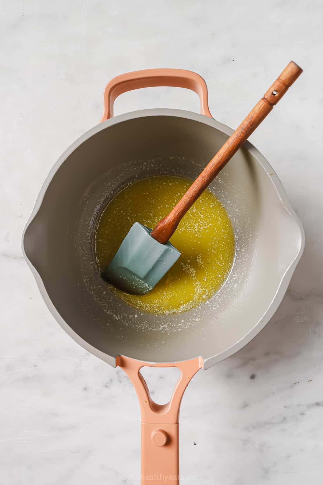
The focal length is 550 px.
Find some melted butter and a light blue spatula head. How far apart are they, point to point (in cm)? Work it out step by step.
Melted butter: pixel (188, 238), depth ≈ 55.0 cm
Light blue spatula head: pixel (140, 262), depth ≈ 51.6 cm
Offset in the image plane ≈ 5.1 cm
Depth offset = 55.0 - 51.6 = 3.4 cm
Straight-line distance = √(offset in the image plane² + depth offset²) = √(5.1² + 3.4²) = 6.1 cm
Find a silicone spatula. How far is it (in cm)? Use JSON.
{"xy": [156, 243], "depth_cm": 50.3}
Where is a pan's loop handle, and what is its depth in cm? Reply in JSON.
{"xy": [154, 81], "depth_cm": 47.6}
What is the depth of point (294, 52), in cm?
54.7
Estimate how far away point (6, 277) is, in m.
0.537
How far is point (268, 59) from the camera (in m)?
0.547
